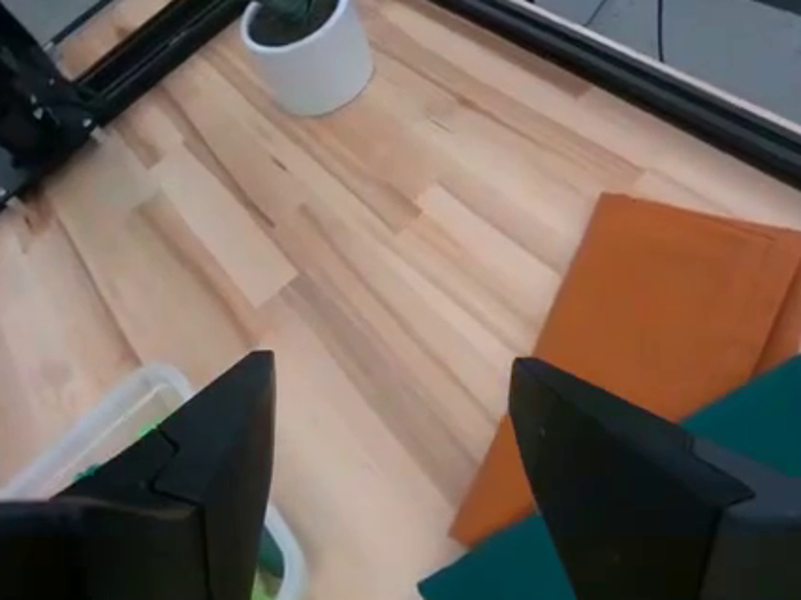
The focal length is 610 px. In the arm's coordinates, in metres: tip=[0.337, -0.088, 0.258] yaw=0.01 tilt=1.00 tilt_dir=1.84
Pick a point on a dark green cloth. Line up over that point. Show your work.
Dark green cloth: at (800, 420)
Where the gripper would land: (531, 573)
Offset right in the image ~ 0.135 m
Offset up in the image ~ 0.060 m
Image right, in the arm's axes = (cos(yaw), sin(yaw)) = (cos(0.01), sin(0.01)) = (1.000, 0.010)
Image up, in the arm's axes = (-sin(yaw), cos(yaw)) = (-0.010, 1.000)
Move = offset right * image right + offset up * image up = 0.135 * (1.000, 0.010) + 0.060 * (-0.010, 1.000) = (0.134, 0.061) m
New position = tip + move = (0.337, -0.088) + (0.134, 0.061) = (0.471, -0.027) m
Length of the move = sqrt(0.134**2 + 0.061**2) = 0.147 m
Lined up to begin with (within 0.02 m)? 0.147 >= 0.02, so no
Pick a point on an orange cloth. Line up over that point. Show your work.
Orange cloth: at (679, 309)
Where the gripper would land: (531, 573)
Offset right in the image ~ 0.102 m
Offset up in the image ~ 0.130 m
Image right, in the arm's axes = (cos(yaw), sin(yaw)) = (cos(0.01), sin(0.01)) = (1.000, 0.010)
Image up, in the arm's axes = (-sin(yaw), cos(yaw)) = (-0.010, 1.000)
Move = offset right * image right + offset up * image up = 0.102 * (1.000, 0.010) + 0.130 * (-0.010, 1.000) = (0.101, 0.131) m
New position = tip + move = (0.337, -0.088) + (0.101, 0.131) = (0.438, 0.043) m
Length of the move = sqrt(0.101**2 + 0.131**2) = 0.165 m
Lined up to begin with (within 0.02 m)? 0.165 >= 0.02, so no
